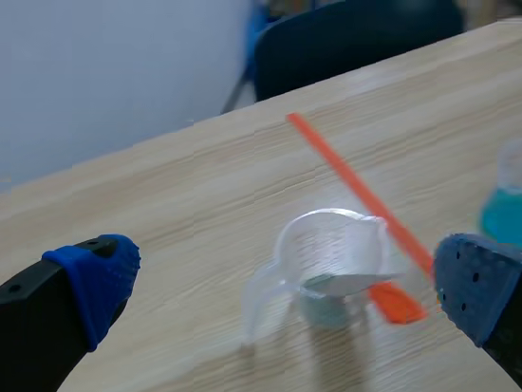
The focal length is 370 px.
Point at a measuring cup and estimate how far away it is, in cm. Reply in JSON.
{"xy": [325, 244], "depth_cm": 36.9}
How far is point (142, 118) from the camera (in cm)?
111.0
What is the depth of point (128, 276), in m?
0.107
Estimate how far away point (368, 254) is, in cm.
34.4
